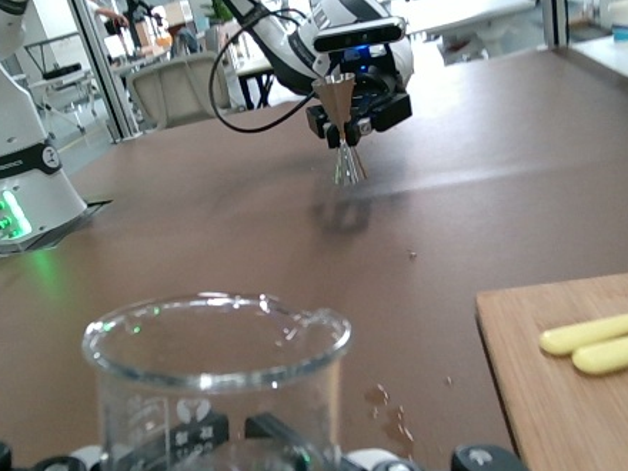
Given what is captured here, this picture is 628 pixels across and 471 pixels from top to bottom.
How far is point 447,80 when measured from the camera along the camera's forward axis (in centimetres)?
128.7

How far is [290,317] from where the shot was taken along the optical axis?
6.77 inches

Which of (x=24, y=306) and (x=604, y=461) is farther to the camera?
(x=24, y=306)

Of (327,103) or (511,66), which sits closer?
(327,103)

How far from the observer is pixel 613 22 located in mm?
1221

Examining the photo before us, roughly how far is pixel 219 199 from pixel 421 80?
2.286ft

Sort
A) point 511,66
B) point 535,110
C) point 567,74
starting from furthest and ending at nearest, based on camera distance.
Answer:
point 511,66, point 567,74, point 535,110

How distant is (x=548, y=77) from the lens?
43.66 inches

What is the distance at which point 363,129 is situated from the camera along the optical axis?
68.9 centimetres

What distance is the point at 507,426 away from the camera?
0.36 meters

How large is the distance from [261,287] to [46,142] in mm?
545

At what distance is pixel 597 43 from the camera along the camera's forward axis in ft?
4.23

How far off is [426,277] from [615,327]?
0.18m

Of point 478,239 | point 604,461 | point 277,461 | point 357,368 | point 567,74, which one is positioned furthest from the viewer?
point 567,74

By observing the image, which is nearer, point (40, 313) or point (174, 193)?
point (40, 313)

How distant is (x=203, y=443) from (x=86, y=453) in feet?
0.11

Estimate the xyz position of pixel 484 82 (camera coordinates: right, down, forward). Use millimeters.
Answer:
(365, -330, 1198)

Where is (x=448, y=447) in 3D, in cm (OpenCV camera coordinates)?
(8.3, 13.1, 35.0)

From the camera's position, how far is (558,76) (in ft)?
3.58

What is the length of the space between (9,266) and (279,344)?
2.643ft

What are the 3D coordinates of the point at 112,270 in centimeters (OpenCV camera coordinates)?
(-26.9, 4.7, 72.3)

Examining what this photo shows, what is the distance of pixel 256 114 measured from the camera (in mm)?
1443

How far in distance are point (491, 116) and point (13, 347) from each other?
0.80 metres
